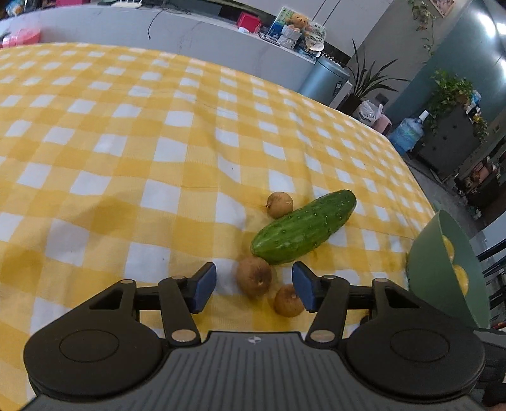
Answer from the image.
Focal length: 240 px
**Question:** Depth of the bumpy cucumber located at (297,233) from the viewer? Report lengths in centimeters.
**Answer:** Roughly 18.0 cm from the viewpoint.

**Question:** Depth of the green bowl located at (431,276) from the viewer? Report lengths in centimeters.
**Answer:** Roughly 21.2 cm from the viewpoint.

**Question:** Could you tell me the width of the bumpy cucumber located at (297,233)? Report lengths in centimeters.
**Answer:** About 3.5 cm.

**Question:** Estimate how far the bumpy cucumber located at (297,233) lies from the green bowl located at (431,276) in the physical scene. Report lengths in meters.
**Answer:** ~0.186 m

